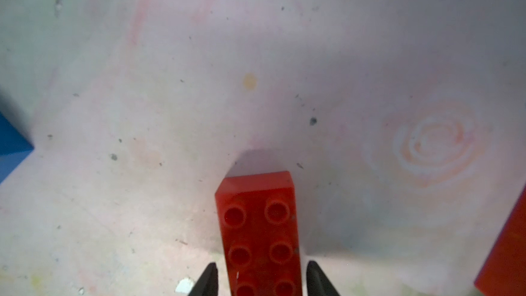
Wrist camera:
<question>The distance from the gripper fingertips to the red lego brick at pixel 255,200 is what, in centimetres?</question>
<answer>3.8 cm</answer>
